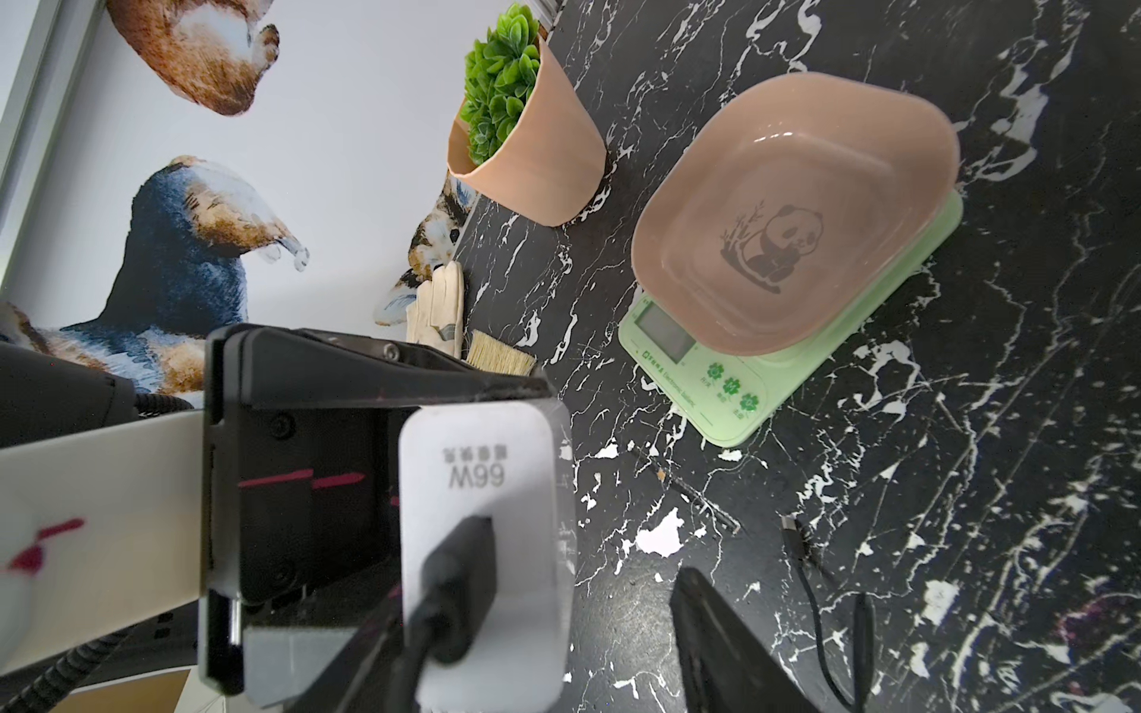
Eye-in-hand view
> Grasp planning: width of the potted plant at (525, 142) in millimetres?
Side to side, the width of the potted plant at (525, 142) is about 139 mm.
> Hey, which is nearer the camera, the potted plant at (525, 142) or the pinkish-tan panda tray at (810, 182)?
In the depth comparison of the potted plant at (525, 142) and the pinkish-tan panda tray at (810, 182), the closer one is the pinkish-tan panda tray.
> What's the distance to the white adapter at (485, 456) from the camera position in millimetres?
Measured from the camera, the white adapter at (485, 456) is 69 mm away.
> Say the depth of the scale at (727, 392). In millimetres, please.
In camera coordinates, the scale at (727, 392) has a depth of 264 mm.
